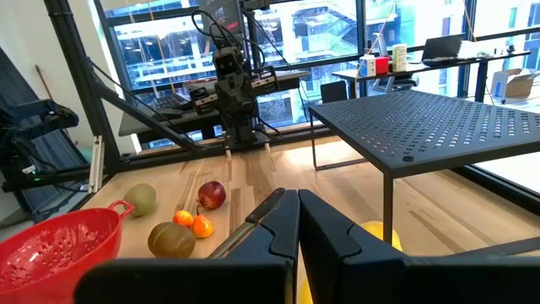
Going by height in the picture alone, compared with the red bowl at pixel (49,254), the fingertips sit higher.
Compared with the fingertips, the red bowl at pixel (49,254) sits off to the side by 0.308 m to the left.
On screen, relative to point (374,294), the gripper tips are higher.
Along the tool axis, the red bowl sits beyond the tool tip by 0.189 m.
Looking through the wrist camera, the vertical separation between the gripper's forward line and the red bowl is 0.193 m down.
